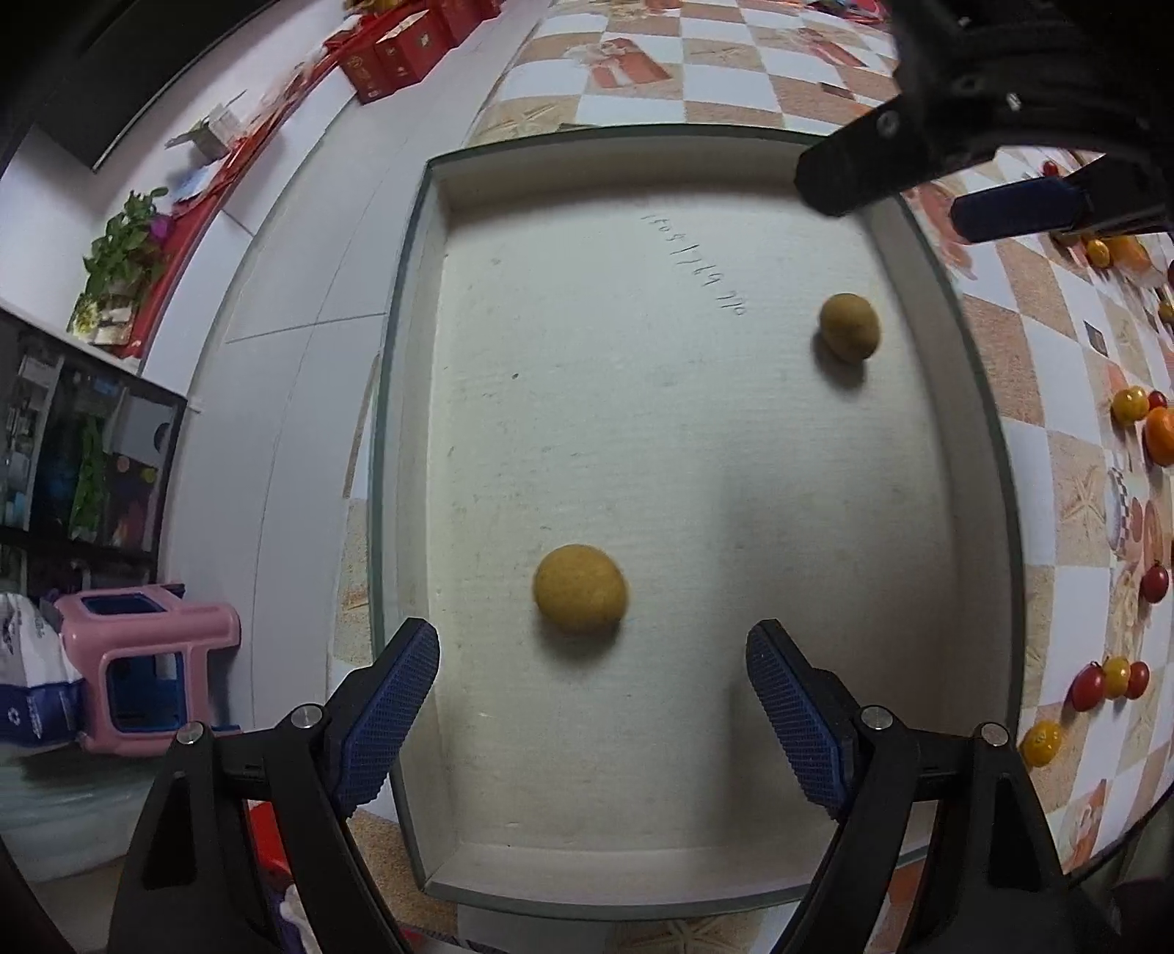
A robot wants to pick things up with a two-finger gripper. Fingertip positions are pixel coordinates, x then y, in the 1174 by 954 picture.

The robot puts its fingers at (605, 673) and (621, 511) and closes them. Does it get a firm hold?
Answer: Yes

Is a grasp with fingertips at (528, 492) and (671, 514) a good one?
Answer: No

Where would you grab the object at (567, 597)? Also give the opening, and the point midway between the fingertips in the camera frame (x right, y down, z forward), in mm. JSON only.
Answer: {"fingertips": [[566, 515], [602, 663]], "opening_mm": 48, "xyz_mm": [-2, 28, 140]}

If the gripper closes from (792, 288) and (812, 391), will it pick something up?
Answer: No

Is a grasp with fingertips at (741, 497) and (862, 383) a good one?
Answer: No

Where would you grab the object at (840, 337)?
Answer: [[795, 298], [889, 377]]

